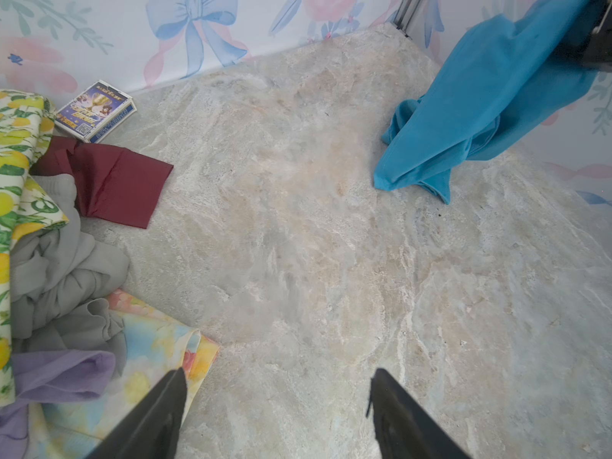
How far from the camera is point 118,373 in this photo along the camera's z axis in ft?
0.684

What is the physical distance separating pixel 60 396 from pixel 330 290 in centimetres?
26.7

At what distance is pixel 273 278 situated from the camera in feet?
1.005

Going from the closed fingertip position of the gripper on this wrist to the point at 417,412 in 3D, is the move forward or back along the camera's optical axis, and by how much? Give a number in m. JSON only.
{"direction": "back", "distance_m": 0.018}

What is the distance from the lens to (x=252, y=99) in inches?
16.61

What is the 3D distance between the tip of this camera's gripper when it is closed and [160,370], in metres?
0.182

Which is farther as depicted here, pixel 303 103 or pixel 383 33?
pixel 383 33

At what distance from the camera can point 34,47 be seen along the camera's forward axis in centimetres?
28.7

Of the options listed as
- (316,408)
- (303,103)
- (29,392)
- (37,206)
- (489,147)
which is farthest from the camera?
(303,103)

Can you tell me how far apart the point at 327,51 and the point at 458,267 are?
0.437 m

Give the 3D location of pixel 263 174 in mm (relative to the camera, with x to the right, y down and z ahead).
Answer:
(-63, -73, 365)

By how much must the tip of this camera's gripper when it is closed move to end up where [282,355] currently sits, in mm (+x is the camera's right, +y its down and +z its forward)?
(-15, 75, 181)

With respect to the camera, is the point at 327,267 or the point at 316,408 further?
the point at 327,267

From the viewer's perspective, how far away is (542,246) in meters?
0.427

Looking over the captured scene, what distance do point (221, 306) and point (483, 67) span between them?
1.191 ft

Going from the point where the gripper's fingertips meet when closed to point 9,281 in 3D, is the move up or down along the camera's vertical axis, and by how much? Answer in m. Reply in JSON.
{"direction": "up", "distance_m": 0.019}

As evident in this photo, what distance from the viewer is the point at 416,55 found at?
58.2 cm

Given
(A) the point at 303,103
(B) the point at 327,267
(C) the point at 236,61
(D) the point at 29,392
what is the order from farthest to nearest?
(C) the point at 236,61, (A) the point at 303,103, (B) the point at 327,267, (D) the point at 29,392

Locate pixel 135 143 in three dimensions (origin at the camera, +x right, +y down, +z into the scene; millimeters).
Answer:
(-240, -112, 336)

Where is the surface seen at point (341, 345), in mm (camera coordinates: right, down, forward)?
(38, 122, 293)

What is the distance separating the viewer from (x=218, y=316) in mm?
273

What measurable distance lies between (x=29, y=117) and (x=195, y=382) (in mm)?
314

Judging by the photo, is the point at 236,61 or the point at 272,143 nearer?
the point at 272,143

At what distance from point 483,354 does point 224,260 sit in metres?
0.329

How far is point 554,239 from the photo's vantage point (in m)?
0.439

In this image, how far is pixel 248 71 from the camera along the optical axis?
1.467ft

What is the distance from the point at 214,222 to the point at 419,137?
0.280m
